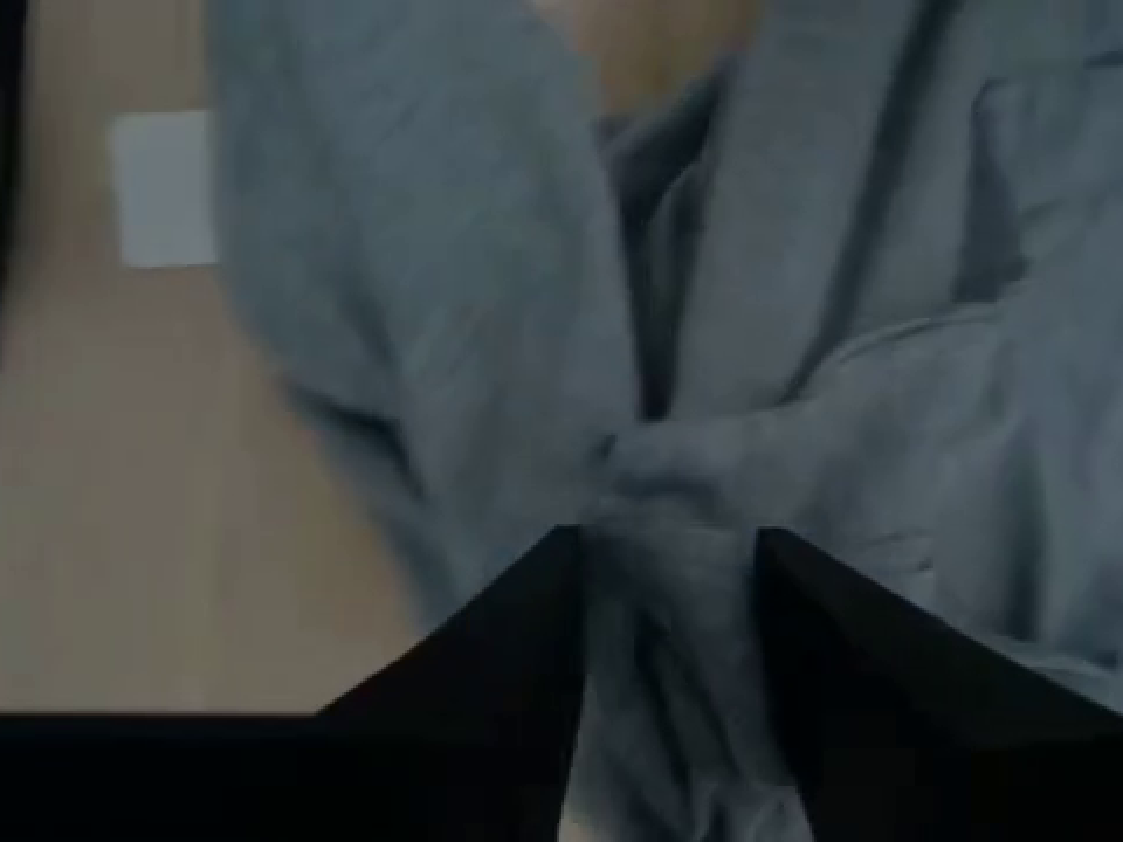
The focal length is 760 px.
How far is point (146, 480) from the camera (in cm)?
17.0
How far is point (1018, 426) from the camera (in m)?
0.207
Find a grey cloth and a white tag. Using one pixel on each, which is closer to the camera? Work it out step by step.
Grey cloth: at (1046, 164), depth: about 21.1 cm
White tag: at (157, 141), depth: about 17.5 cm
Comparison: 17.5 < 21.1
Answer: white tag
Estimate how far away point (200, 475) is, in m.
0.171
